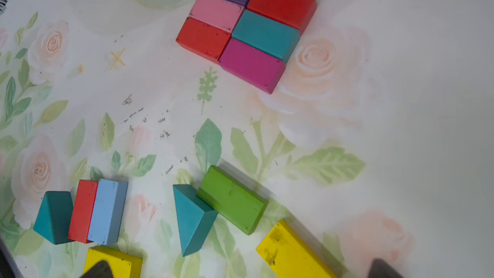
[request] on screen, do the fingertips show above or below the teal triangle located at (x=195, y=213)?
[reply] below
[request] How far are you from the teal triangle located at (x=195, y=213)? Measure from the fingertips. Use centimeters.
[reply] 13.2 centimeters
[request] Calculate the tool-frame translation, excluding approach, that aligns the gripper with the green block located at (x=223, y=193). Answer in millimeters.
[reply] left by 15 millimeters; down by 68 millimeters
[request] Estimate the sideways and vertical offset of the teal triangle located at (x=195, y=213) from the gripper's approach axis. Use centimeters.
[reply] left by 3.8 centimeters; down by 7.5 centimeters
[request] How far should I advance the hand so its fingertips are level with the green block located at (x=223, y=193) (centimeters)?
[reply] 11.8 centimeters
